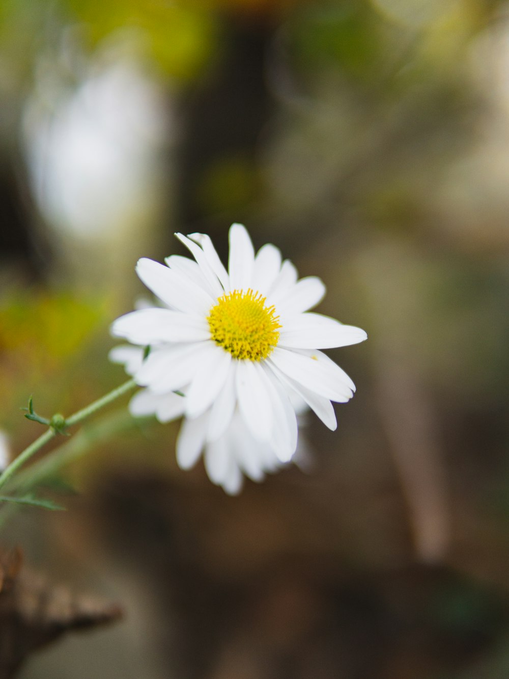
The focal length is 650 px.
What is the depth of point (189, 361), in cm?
12.1
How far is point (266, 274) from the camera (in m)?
0.14
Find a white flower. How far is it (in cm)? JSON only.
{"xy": [234, 354], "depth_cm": 12.7}
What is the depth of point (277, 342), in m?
0.13
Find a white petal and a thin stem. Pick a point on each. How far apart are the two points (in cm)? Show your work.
White petal: pixel (281, 418), depth ≈ 12.1 cm
Thin stem: pixel (99, 404), depth ≈ 11.0 cm
Offset in the image plane ≈ 3.1 cm
Depth offset = 12.1 − 11.0 = 1.1 cm
Distance = √(offset in the image plane² + depth offset²) = √(3.1² + 1.1²) = 3.3 cm
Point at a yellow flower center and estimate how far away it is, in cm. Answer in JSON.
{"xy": [245, 325], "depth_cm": 12.5}
